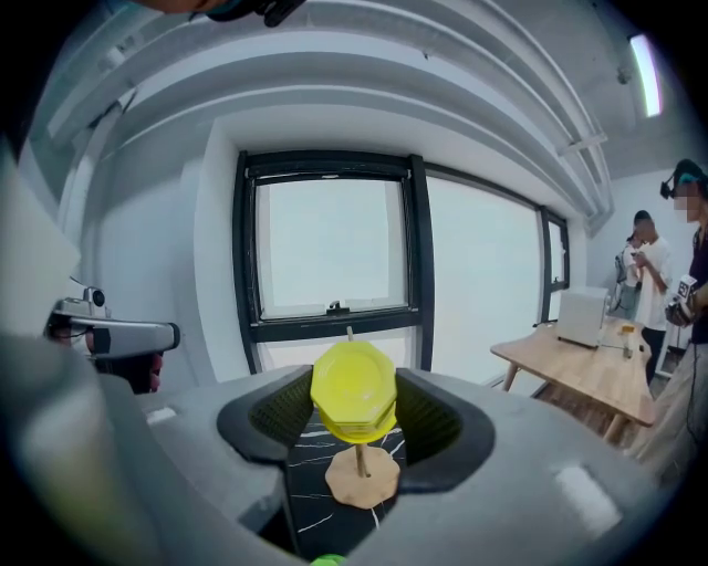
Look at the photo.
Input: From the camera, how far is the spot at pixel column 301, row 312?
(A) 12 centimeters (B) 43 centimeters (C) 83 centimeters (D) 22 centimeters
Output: C
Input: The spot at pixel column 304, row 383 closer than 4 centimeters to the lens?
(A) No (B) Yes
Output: A
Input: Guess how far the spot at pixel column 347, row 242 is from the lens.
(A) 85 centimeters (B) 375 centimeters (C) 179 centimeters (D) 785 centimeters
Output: A
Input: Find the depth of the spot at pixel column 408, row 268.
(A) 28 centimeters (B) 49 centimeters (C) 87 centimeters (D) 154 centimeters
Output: C
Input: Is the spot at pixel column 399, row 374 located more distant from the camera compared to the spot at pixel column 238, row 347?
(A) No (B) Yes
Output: A
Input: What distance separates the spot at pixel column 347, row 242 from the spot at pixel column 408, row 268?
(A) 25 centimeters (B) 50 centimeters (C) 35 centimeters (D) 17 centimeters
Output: C
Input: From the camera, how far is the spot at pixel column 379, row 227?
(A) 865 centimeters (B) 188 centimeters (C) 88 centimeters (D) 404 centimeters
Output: C
